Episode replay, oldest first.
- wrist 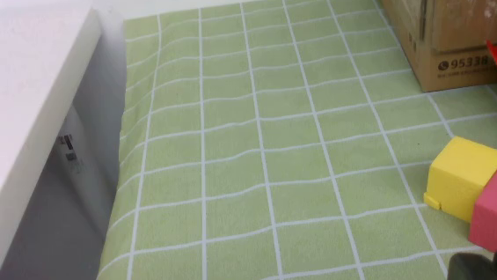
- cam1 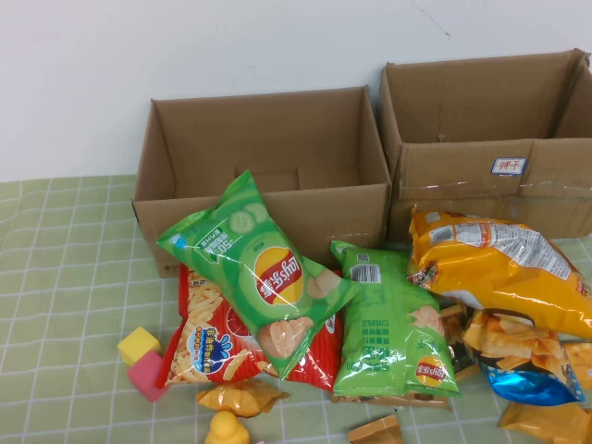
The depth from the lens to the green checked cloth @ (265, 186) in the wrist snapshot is 40.0 centimeters.
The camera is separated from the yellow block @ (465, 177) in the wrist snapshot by 33.4 centimeters.
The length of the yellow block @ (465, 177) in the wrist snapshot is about 5.1 centimeters.
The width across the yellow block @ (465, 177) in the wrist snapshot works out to 3.5 centimeters.
